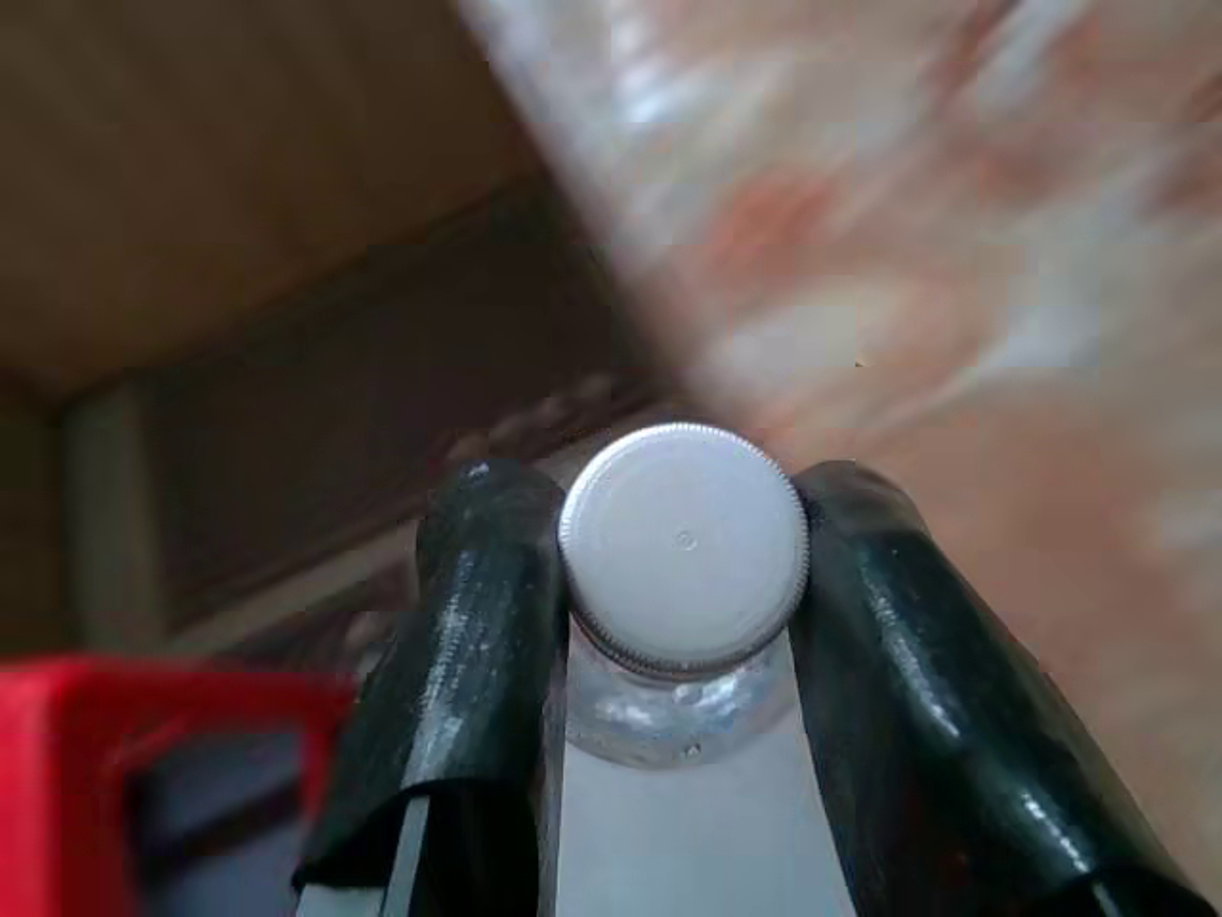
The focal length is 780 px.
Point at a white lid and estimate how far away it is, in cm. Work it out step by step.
Location: (680, 520)
Opposite edges: (656, 426), (716, 667)
Apparent size = sqrt((716 - 656)^2 + (667 - 426)^2) = 248 px
Actual size: about 2.7 cm
Distance = focal length * actual size / apparent size = 780 * 2.7 / 248 = 8.5 cm
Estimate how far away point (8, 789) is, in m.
0.56
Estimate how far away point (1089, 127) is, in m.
0.26
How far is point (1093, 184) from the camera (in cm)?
24.8
